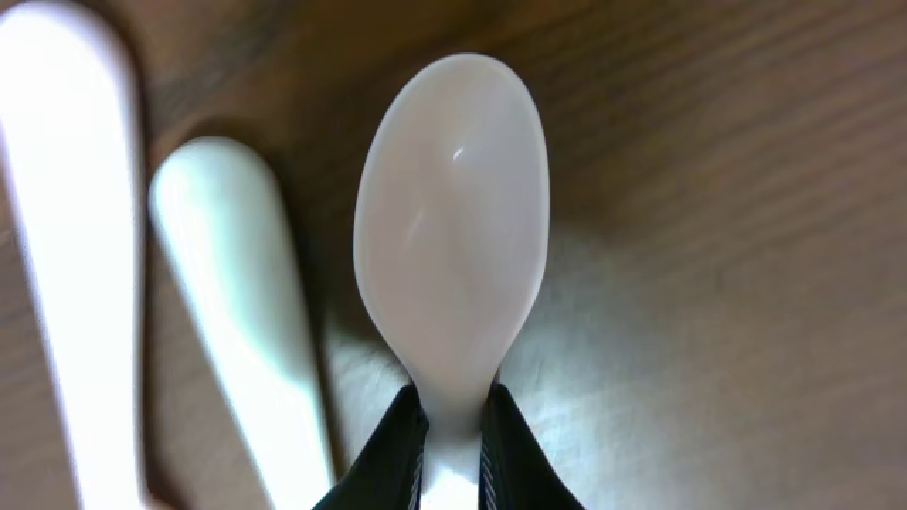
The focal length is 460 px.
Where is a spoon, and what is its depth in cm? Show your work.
Pixel: (451, 203)
Opposite edges: (355, 274), (539, 285)
Size in pixels = sqrt((539 - 355)^2 + (285 - 274)^2) = 184 px
True size: about 3.4 cm
Distance from the camera = focal length * true size / size in pixels = 460 * 3.4 / 184 = 8.5 cm
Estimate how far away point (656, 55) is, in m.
0.07
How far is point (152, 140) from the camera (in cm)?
8.3
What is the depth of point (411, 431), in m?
0.08
